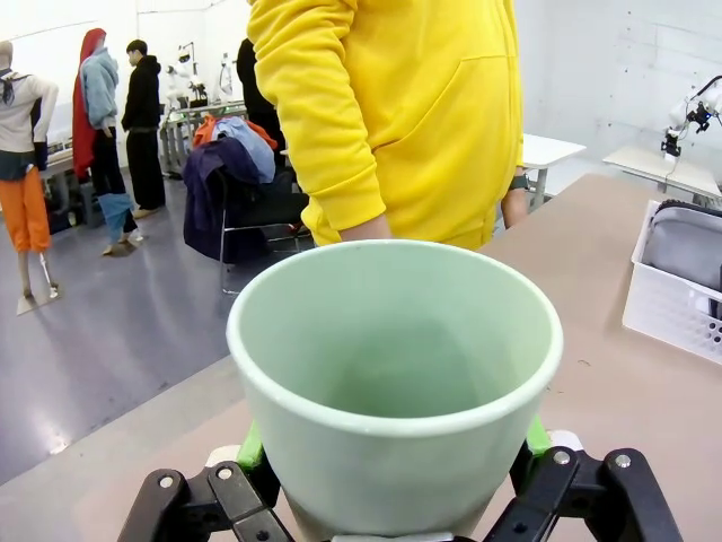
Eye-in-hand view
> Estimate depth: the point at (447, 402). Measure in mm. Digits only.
131
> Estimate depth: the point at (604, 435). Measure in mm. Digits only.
249
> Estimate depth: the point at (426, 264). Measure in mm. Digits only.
116
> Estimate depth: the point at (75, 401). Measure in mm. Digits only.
1456
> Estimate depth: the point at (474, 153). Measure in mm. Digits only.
511
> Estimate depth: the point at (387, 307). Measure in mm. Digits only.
122
